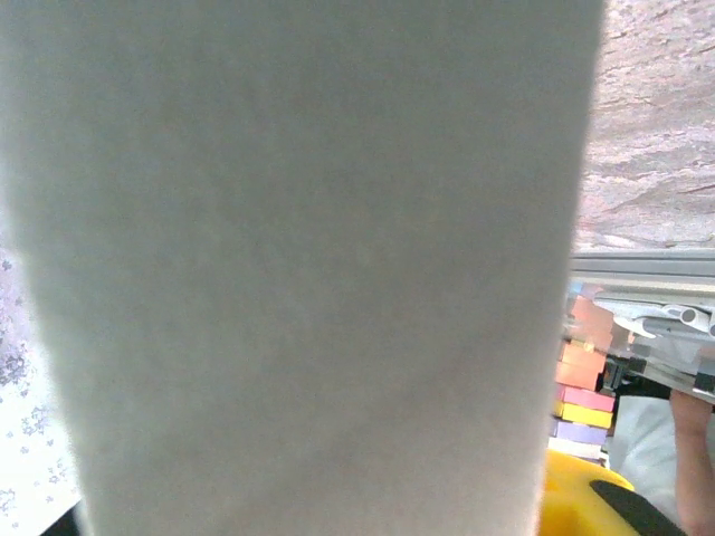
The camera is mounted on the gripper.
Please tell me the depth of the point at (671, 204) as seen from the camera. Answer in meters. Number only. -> 0.192
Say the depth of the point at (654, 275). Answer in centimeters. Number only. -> 29.6
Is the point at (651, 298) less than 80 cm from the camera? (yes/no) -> Yes.
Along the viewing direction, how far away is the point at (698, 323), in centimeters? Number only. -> 30.5
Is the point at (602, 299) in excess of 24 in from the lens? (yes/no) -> No.
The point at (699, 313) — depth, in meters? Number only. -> 0.301
